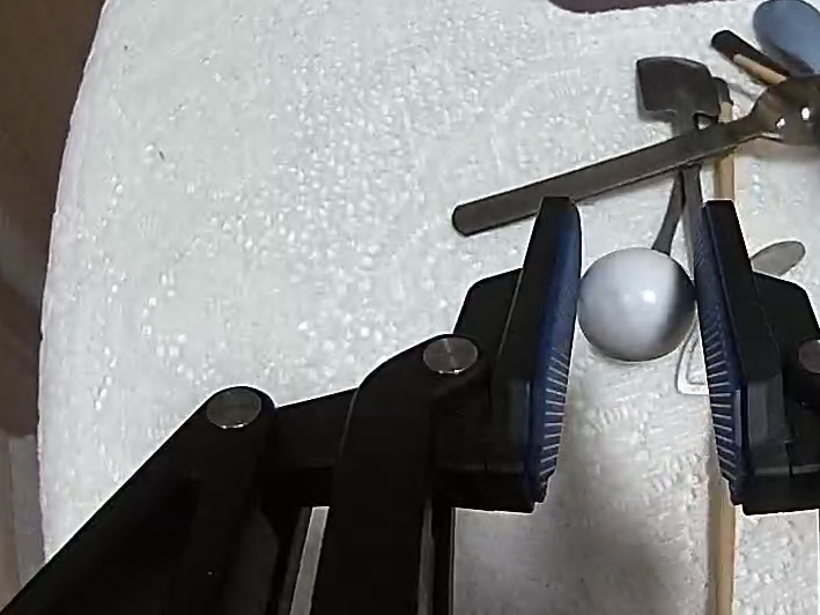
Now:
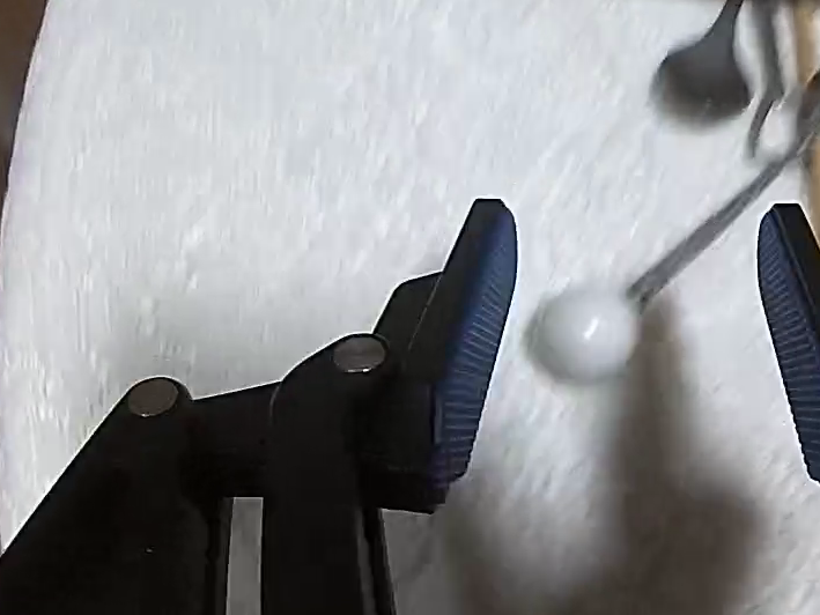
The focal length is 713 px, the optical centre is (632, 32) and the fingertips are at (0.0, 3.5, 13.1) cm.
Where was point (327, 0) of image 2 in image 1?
[294, 251]
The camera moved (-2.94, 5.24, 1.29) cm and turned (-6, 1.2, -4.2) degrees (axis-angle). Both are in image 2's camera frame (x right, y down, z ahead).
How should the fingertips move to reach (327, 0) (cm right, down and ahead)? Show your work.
Match in image 1: (294, 251)
Lens distortion: too large to triangulate
Estimated depth ≈ 20.3 cm
Right of the camera ≈ -9.3 cm
Down from the camera ≈ -1.0 cm
Offset = (right, down, depth) - fingertips = (-9.3, -1.0, 20.3) - (0.0, 3.5, 13.1) = (-9.3, -4.5, 7.2) cm
Would closing now pinch that exact spot? no
